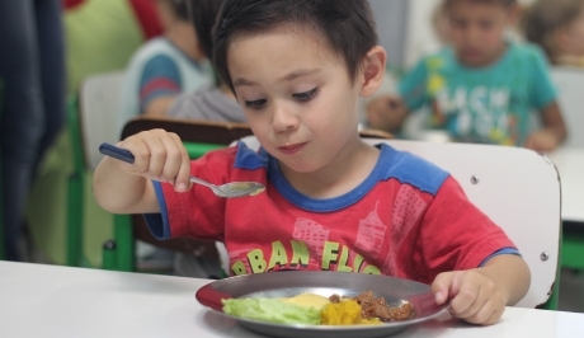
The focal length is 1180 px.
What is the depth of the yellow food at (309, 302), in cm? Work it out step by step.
Endpoints: (284, 298), (325, 305)
Real span ≈ 3.7 cm
Apparent span = sqrt((325 - 284)^2 + (305 - 298)^2) = 42 px
Depth = focal length * real span / apparent span = 1180 * 3.7 / 42 = 104.0 cm
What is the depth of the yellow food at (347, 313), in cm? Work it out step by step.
Endpoints: (321, 324), (380, 321)
Real span ≈ 5.0 cm
Apparent span = sqrt((380 - 321)^2 + (324 - 321)^2) = 59 px
Depth = focal length * real span / apparent span = 1180 * 5.0 / 59 = 100.0 cm
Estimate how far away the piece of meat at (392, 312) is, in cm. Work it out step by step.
Endpoints: (371, 312), (413, 310)
Real span ≈ 3.6 cm
Apparent span = sqrt((413 - 371)^2 + (312 - 310)^2) = 42 px
Depth = focal length * real span / apparent span = 1180 * 3.6 / 42 = 101.1 cm
